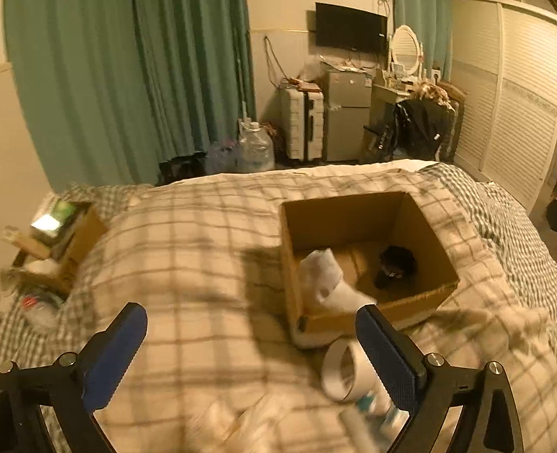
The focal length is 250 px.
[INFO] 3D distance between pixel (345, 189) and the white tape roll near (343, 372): 421 millimeters
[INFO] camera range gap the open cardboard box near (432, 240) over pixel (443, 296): 52 millimeters
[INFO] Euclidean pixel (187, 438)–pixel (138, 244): 287 millimeters
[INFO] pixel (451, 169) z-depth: 528 millimeters
